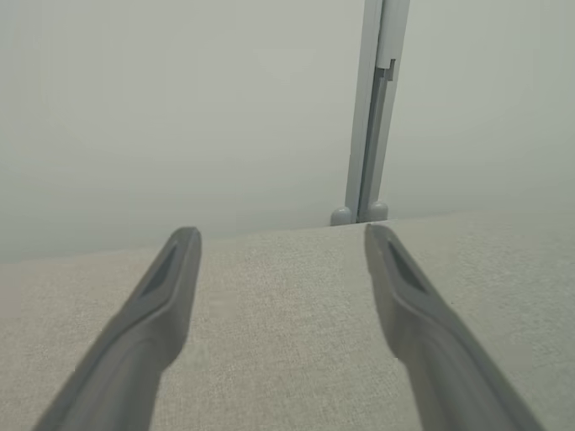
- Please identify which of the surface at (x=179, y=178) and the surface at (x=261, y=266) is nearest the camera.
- the surface at (x=261, y=266)
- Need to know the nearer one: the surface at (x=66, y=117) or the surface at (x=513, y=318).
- the surface at (x=513, y=318)
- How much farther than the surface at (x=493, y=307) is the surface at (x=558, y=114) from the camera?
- ~46.2 cm
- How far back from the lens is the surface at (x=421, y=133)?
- ~74.8 cm
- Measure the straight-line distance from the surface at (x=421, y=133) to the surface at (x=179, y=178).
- ~43.9 cm
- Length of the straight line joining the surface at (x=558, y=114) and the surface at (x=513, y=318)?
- ~65.7 cm
